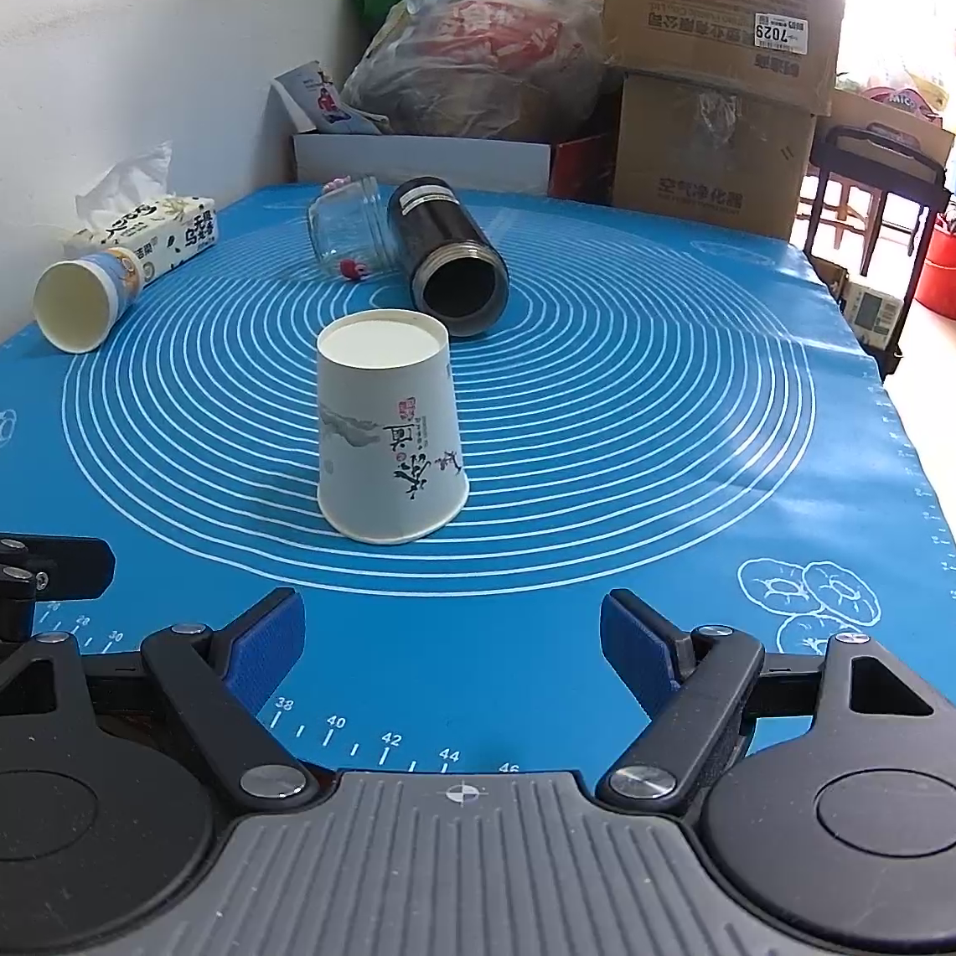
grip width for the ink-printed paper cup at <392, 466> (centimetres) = 5.4
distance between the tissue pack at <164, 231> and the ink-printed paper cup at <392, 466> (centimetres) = 39.8
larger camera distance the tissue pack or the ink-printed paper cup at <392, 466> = tissue pack
